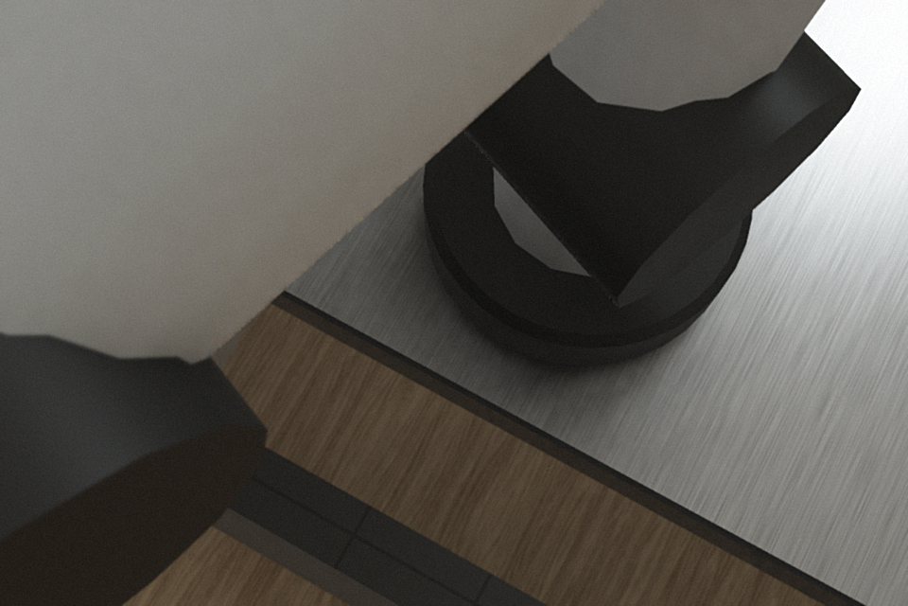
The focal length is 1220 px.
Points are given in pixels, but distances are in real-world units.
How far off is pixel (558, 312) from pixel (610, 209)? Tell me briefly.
About 10.9 centimetres apart.

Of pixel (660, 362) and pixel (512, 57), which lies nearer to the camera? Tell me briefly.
Looks like pixel (512, 57).

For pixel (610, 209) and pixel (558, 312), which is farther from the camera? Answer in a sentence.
Pixel (558, 312) is the farther one.

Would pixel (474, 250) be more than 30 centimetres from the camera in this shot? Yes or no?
yes

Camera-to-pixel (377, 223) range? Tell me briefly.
Maybe 48.7 centimetres.

